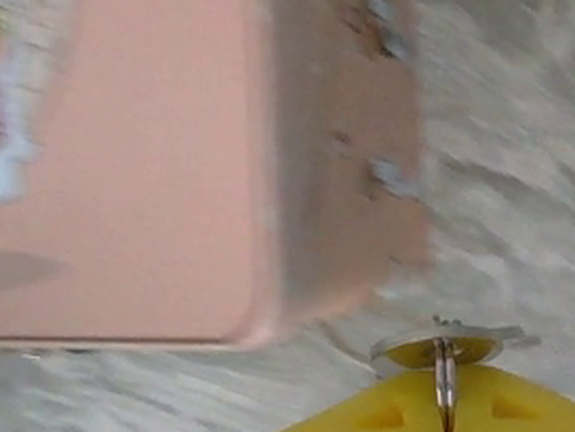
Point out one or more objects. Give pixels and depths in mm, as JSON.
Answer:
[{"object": "slim dark metal key", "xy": [447, 346], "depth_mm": 88}]

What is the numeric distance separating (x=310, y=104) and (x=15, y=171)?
95mm

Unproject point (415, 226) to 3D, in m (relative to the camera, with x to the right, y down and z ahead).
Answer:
(0.042, 0.003, 0.266)

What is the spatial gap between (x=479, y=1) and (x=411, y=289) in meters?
0.10

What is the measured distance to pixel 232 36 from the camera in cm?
21.0

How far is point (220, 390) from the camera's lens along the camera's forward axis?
0.33 meters

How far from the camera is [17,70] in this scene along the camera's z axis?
259 mm

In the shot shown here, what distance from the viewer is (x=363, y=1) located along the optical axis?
24.6cm

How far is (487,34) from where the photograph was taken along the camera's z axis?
10.18 inches

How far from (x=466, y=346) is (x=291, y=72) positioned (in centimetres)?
13.4

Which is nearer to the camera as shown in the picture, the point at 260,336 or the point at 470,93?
the point at 260,336

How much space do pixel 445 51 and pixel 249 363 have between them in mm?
135

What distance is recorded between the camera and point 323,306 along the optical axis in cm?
22.2

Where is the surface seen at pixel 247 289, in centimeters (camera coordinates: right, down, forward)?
(-0.9, 1.7, 20.8)

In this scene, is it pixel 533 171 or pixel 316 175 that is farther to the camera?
pixel 533 171

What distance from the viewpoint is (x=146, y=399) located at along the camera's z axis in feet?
1.15

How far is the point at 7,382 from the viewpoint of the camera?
398mm

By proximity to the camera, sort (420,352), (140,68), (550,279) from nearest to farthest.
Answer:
(420,352)
(140,68)
(550,279)
